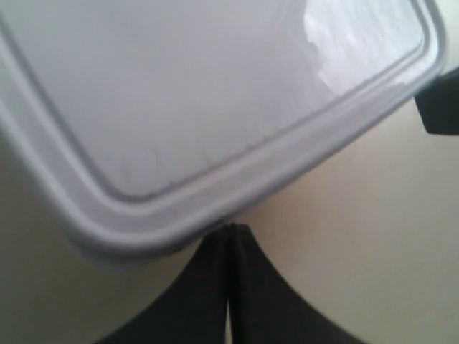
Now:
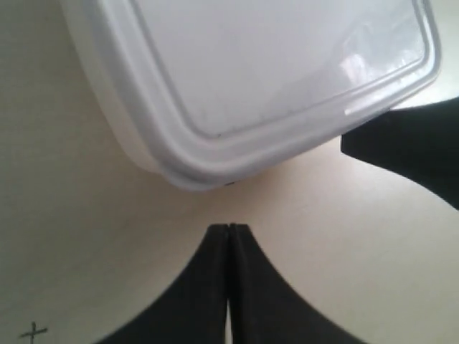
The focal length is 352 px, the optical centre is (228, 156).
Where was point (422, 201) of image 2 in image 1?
out of view
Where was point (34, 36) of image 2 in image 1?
out of view
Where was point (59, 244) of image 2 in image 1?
out of view
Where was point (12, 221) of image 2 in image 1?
out of view
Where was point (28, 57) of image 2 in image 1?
out of view
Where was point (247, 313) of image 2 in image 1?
on the gripper
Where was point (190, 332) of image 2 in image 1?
on the gripper
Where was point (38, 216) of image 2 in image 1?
out of view
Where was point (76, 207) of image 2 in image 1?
out of view
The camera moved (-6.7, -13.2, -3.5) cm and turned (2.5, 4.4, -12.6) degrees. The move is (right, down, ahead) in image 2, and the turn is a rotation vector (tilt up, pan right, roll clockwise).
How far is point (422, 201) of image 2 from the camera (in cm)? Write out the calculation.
In image 1: out of view, so can't triangulate
Depth ~ 28.5 cm
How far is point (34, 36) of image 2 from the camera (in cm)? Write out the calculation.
In image 1: out of view, so can't triangulate
Depth ~ 15.9 cm
